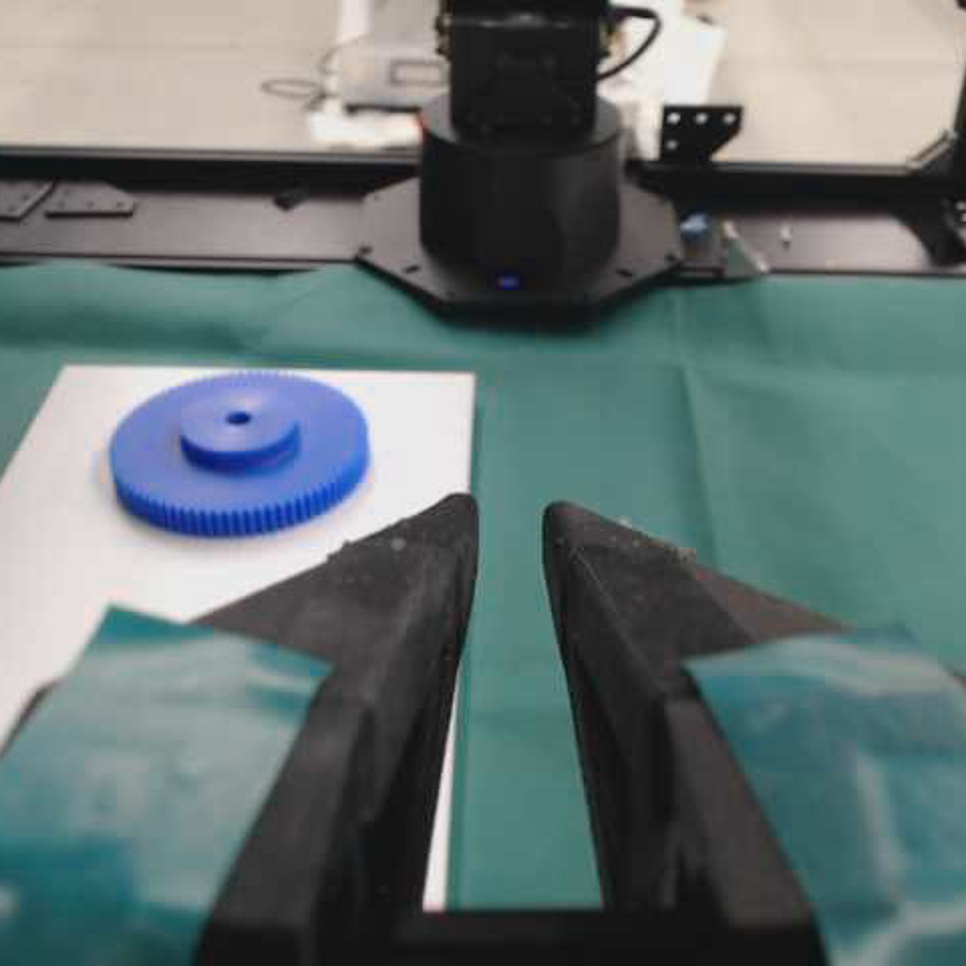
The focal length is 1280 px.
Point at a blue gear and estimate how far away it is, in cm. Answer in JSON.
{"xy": [246, 453], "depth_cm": 55.0}
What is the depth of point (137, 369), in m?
0.651
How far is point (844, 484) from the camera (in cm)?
57.8
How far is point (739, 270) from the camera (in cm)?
73.7
